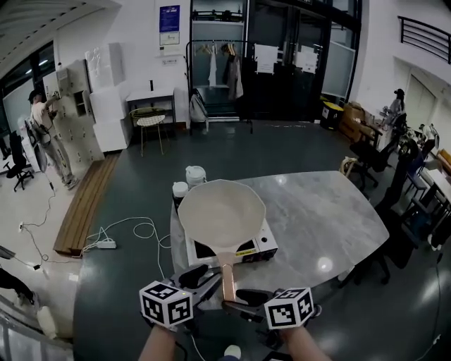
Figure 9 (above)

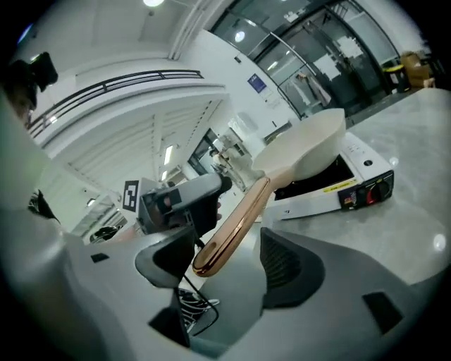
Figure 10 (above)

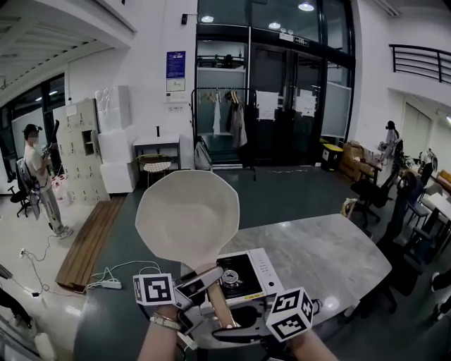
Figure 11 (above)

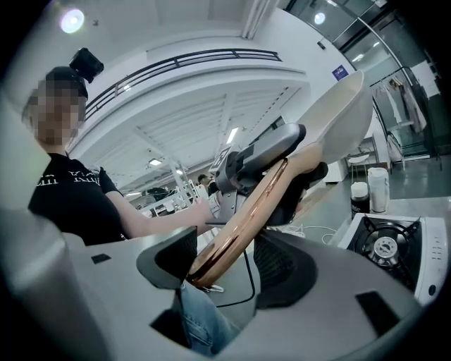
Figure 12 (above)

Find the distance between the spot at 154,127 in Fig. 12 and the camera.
Around 1.7m.
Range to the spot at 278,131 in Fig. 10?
Around 2.3m.
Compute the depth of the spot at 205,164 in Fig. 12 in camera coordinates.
Around 5.8m.
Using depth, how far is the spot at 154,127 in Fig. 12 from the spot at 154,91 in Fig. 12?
Around 0.9m.
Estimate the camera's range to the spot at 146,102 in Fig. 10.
Around 1.1m.
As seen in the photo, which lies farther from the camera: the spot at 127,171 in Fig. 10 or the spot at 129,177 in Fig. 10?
The spot at 129,177 in Fig. 10.
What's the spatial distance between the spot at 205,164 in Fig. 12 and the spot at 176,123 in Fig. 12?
Around 3.9m.
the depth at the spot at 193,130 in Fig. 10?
Around 3.8m.
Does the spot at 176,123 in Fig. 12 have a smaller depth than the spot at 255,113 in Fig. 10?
Yes.
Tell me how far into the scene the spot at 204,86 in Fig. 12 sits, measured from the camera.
Around 1.1m.
